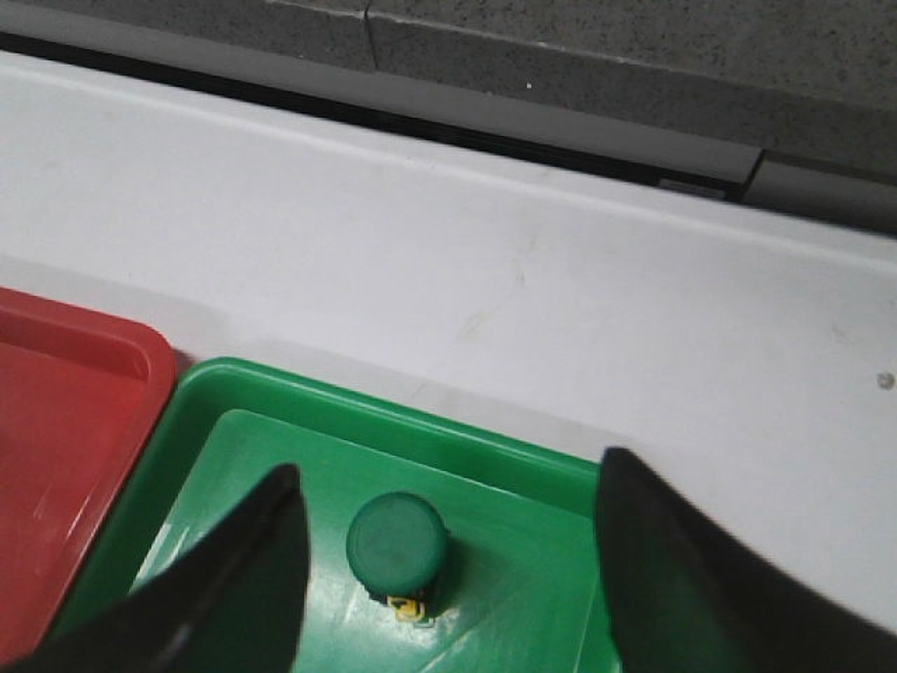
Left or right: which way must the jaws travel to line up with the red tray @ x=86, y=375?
The red tray @ x=86, y=375 lies to the gripper's left.
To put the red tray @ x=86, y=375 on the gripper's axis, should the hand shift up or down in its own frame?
To aim directly at the red tray @ x=86, y=375, the end effector must shift, in its own frame, down.
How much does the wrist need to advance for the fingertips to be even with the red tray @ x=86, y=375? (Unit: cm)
The along-axis distance from the fingertips to the red tray @ x=86, y=375 works out to 25.5 cm.
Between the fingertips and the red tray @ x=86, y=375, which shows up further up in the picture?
The red tray @ x=86, y=375 is further up in the picture.
